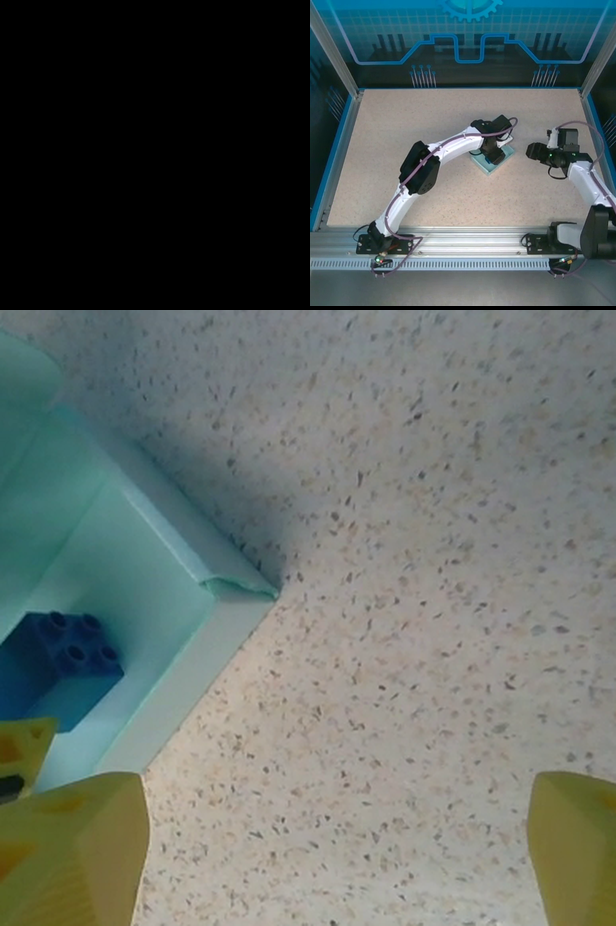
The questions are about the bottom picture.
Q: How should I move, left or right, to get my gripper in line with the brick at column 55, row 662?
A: My answer: left.
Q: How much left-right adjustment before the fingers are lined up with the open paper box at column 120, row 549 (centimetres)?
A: Just about 8.9 cm to the left.
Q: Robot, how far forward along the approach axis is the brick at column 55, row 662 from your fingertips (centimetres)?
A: It's 11.8 cm.
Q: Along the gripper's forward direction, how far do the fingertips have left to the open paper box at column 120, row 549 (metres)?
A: 0.169 m or so.
